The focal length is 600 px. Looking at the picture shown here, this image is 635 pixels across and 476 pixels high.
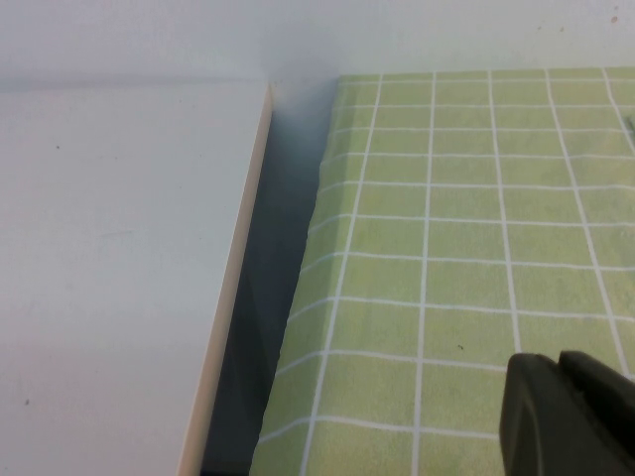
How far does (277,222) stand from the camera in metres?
0.717

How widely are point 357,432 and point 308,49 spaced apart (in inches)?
15.78

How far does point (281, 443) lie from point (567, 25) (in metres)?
0.446

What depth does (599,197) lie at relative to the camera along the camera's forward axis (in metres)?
0.396

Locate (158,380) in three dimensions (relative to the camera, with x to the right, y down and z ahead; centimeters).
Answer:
(-8.8, 7.6, 33.8)

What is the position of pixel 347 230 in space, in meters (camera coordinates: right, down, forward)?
(0.022, -0.010, 0.396)

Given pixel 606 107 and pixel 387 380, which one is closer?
pixel 387 380

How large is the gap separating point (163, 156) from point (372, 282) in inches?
10.27

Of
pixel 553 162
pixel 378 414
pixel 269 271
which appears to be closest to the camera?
pixel 378 414

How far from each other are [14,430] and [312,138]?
1.359 ft

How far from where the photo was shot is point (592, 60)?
549mm

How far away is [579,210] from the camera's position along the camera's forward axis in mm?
388

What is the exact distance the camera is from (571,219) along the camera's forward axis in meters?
0.381

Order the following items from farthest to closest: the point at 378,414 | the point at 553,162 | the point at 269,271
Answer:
the point at 269,271, the point at 553,162, the point at 378,414

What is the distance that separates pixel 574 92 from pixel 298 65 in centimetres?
25.1

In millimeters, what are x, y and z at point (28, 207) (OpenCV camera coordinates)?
(-229, -30, 484)

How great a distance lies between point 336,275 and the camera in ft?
1.191

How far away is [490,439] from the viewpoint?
10.70 inches

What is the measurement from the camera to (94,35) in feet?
1.920

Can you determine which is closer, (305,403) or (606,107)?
(305,403)

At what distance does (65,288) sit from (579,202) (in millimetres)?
344

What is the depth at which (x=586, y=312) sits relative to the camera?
0.322 metres

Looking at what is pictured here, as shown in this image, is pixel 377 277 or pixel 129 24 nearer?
pixel 377 277
